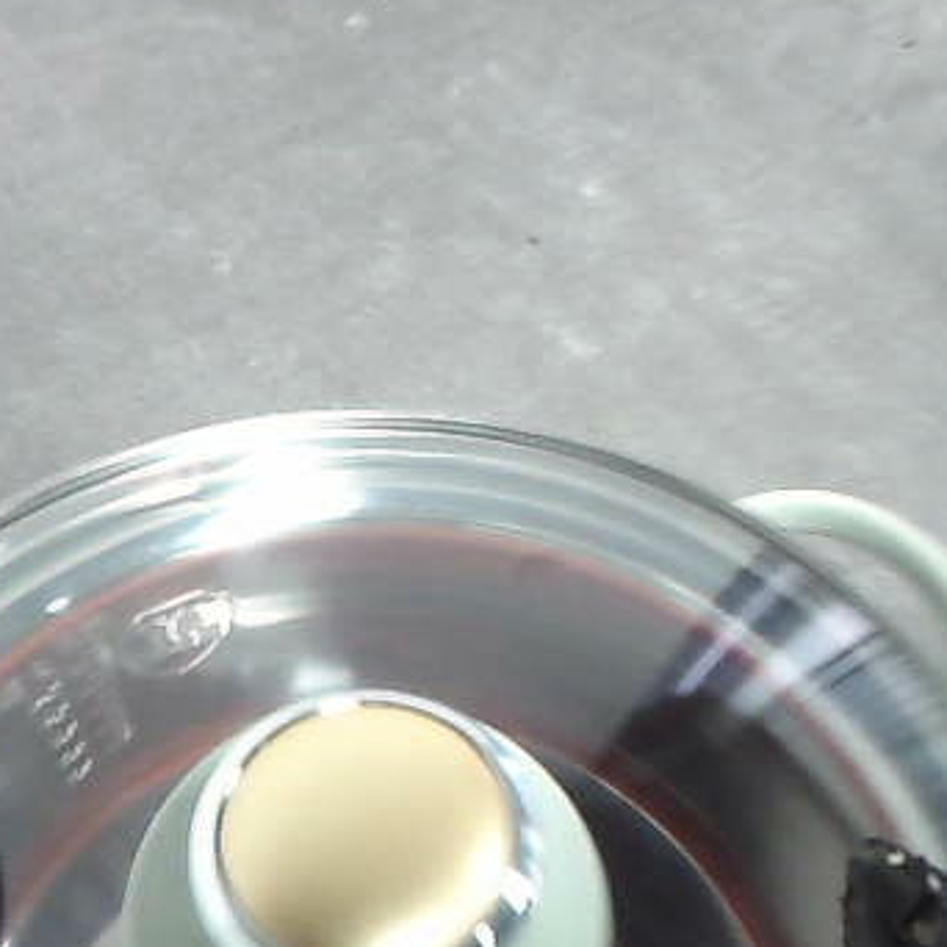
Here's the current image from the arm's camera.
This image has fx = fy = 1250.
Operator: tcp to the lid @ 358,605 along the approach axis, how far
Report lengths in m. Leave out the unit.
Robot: 0.151
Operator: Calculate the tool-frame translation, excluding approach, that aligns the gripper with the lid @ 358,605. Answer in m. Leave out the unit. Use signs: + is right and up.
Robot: -0.016, -0.021
